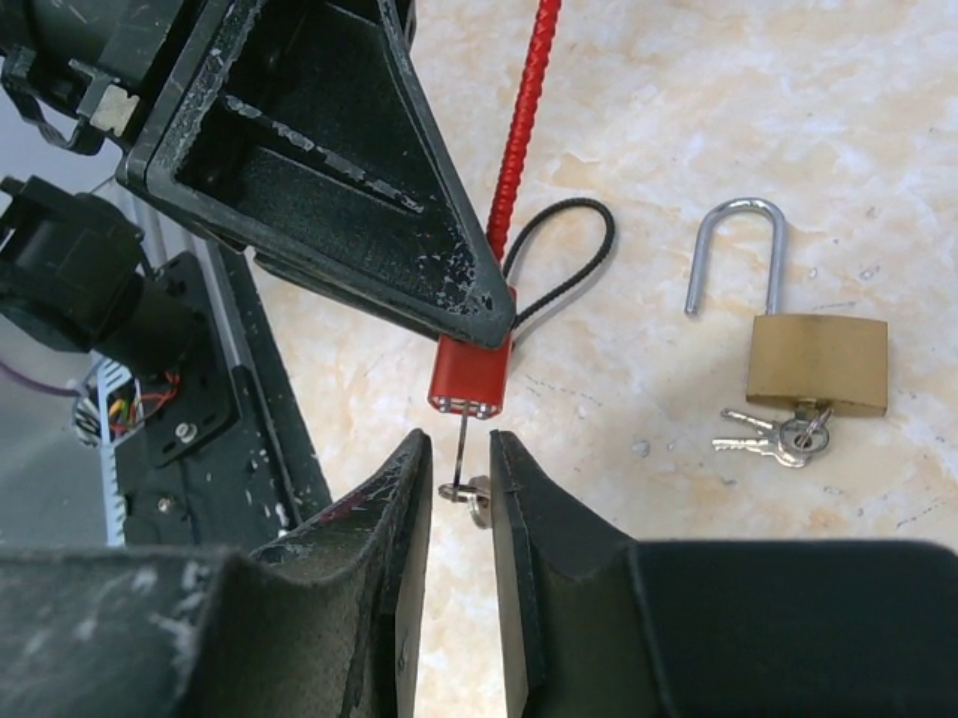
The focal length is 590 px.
**Question:** From the camera's point of view, which way should the gripper move to get away from the thin metal key at pixel (767, 445), right or left?
**Answer:** left

**Question:** Hand placement for shoving the thin metal key at pixel (767, 445) away from the gripper: left or right side of it, from the camera's view?
**Answer:** left

**Question:** Suppose the brass padlock at pixel (813, 362) gets nudged to the right in the picture; would it end up more centred?
**Answer:** no

